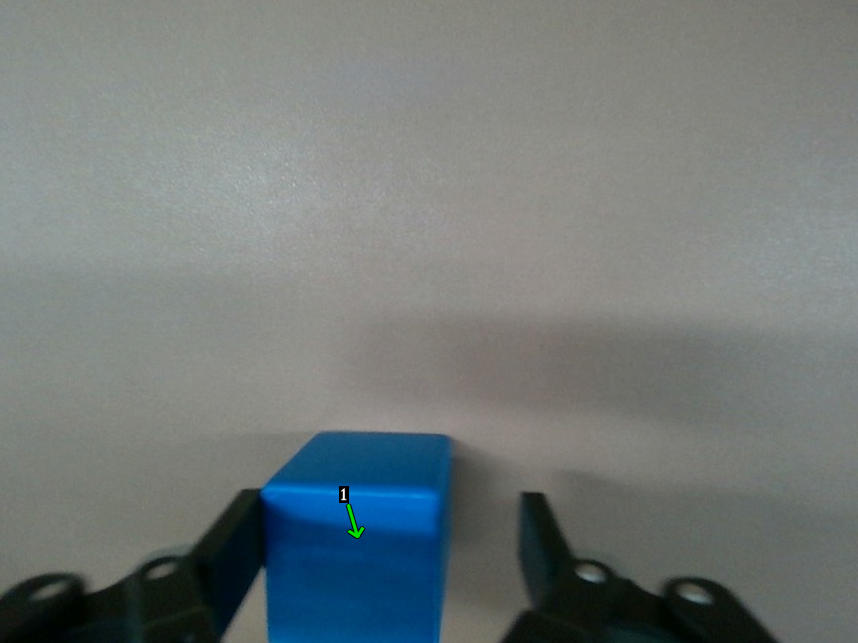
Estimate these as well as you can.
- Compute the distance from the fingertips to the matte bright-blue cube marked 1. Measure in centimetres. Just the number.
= 2.9
